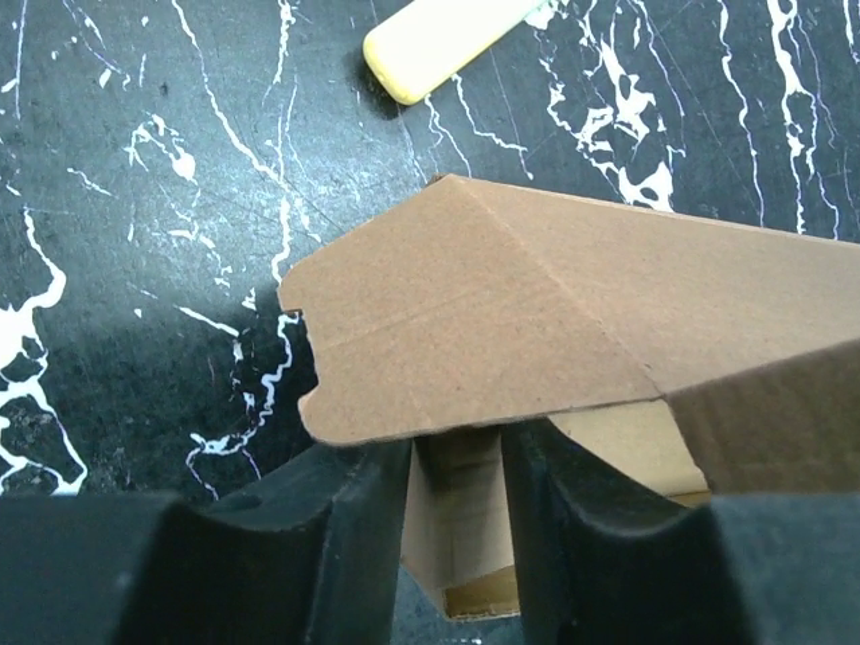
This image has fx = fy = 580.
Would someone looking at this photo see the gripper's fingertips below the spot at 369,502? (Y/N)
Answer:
N.
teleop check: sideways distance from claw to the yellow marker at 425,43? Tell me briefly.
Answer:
0.9 cm to the left.
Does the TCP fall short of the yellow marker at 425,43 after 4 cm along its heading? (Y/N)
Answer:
Y.
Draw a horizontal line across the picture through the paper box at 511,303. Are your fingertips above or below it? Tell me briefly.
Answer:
In the picture, the fingertips are below the paper box at 511,303.
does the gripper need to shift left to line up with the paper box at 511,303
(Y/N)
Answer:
N.
